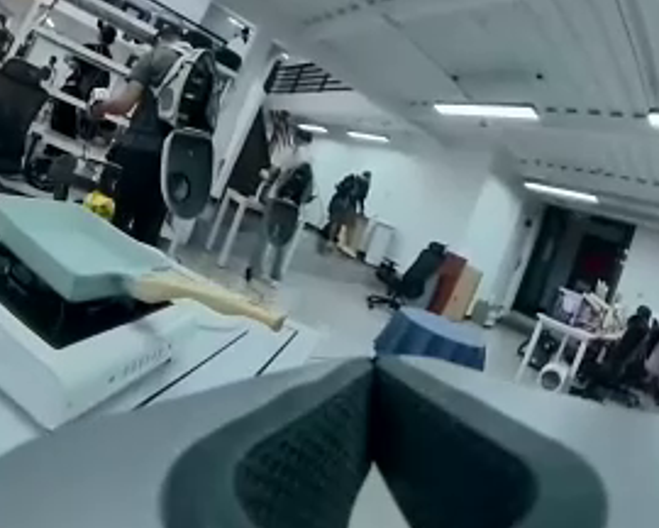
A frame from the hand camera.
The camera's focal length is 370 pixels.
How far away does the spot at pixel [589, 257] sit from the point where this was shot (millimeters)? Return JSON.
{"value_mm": 4471}
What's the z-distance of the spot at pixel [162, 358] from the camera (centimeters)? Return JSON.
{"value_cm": 45.3}
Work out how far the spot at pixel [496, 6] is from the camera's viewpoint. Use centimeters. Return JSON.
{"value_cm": 210.1}
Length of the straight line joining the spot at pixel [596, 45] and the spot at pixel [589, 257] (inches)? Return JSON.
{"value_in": 132.7}
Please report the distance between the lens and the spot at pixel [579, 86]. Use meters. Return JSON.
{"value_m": 2.618}
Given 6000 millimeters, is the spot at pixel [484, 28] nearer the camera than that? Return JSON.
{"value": true}
